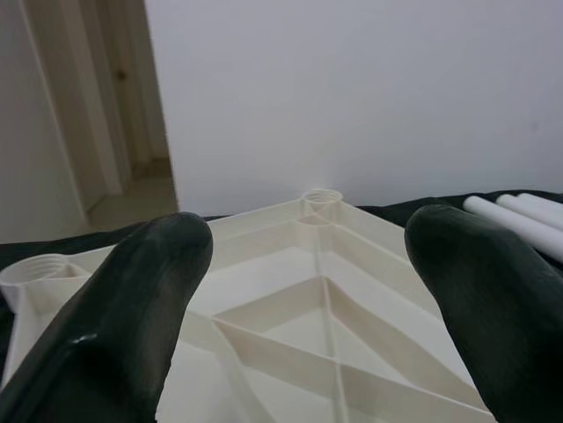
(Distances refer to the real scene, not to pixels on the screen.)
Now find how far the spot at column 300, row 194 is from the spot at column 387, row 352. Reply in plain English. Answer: Best guess: 10.5 in.
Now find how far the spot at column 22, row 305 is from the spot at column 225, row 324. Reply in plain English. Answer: Best guess: 6.3 in.
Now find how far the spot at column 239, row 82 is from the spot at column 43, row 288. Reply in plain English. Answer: Best guess: 11.3 in.
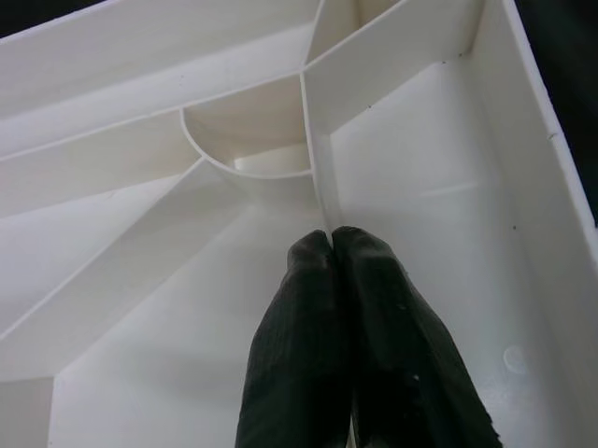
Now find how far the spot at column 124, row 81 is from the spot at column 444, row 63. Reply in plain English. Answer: Best guess: 5.3 in.
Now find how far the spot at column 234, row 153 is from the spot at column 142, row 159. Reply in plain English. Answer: Best guess: 1.4 in.
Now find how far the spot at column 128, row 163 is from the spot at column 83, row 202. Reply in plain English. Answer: Best guess: 1.5 in.
